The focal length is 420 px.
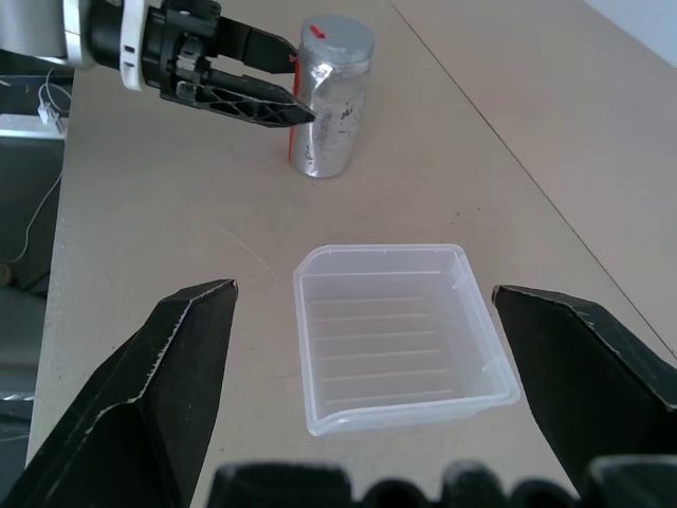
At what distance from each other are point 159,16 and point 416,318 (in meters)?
0.24

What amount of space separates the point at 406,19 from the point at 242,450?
1.854 ft

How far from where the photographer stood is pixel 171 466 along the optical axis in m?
0.06

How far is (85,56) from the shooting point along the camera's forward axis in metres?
0.25

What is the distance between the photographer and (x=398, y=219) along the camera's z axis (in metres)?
0.34

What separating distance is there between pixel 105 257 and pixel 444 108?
14.19 inches

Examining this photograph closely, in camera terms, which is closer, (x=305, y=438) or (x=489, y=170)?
(x=305, y=438)

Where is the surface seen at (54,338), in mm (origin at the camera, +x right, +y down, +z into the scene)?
(-161, 49, 237)

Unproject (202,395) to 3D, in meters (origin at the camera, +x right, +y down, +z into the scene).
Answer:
(-0.025, 0.027, 0.078)

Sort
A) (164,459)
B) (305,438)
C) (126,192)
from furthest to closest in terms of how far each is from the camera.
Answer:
(126,192)
(305,438)
(164,459)

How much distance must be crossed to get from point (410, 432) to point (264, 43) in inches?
11.09

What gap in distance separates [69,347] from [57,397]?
2.8cm

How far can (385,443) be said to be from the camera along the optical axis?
0.749 feet

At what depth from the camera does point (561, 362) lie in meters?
0.08

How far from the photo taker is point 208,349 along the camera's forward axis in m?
0.08

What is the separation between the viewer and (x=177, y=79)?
25.4 cm

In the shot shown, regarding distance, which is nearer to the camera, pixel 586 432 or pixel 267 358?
pixel 586 432

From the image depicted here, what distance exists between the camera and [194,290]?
87 mm

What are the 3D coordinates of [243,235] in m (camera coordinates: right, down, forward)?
(-0.066, -0.013, 0.304)

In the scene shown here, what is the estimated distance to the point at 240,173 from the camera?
0.34 meters

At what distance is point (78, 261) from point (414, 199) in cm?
25.6

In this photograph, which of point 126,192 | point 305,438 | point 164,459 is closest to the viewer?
point 164,459

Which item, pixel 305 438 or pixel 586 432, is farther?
pixel 305 438
